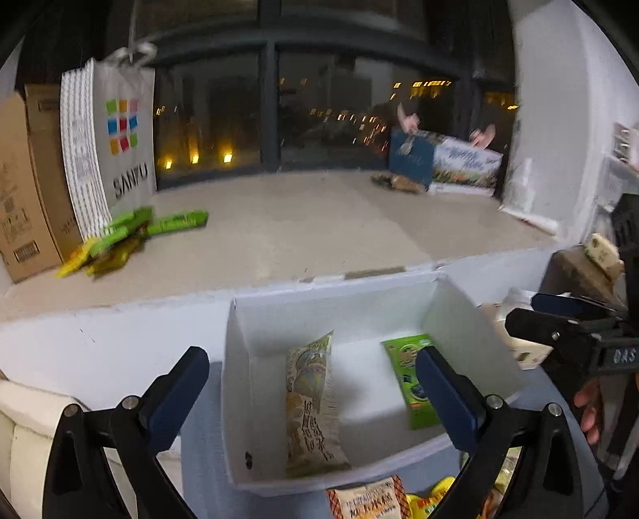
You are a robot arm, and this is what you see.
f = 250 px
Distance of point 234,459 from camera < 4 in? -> no
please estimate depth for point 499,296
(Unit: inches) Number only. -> 16.9
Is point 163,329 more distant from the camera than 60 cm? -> no
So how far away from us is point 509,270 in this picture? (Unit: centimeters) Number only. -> 39.5
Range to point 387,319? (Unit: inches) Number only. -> 13.3
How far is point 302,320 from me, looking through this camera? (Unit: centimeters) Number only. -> 30.4
